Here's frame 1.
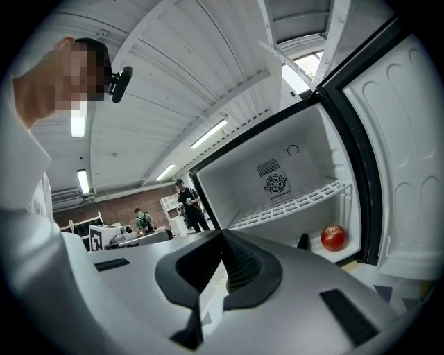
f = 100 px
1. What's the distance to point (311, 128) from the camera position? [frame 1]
about 0.23 m
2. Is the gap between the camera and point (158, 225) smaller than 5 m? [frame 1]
yes
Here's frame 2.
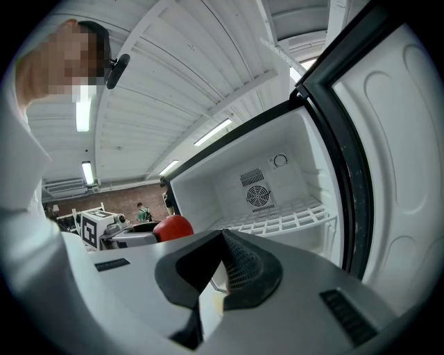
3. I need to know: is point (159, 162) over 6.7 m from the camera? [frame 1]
no
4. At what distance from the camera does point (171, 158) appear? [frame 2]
about 3.24 m
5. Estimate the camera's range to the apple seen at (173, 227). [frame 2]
about 0.16 m
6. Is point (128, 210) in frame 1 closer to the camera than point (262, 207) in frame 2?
no
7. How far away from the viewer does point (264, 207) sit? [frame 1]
about 0.34 m
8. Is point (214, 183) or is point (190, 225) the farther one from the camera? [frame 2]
point (214, 183)
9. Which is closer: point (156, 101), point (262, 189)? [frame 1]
point (262, 189)
